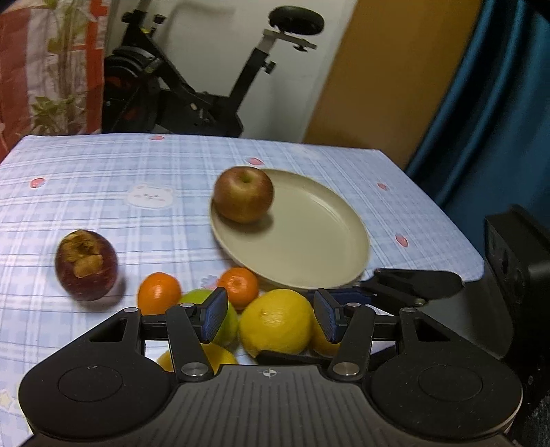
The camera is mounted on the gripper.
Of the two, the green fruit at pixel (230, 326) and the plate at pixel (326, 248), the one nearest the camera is the green fruit.
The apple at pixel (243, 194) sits 0.25 m from the camera.
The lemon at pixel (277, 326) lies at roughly 0.16 m from the camera.
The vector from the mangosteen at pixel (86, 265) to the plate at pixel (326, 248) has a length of 0.25 m.
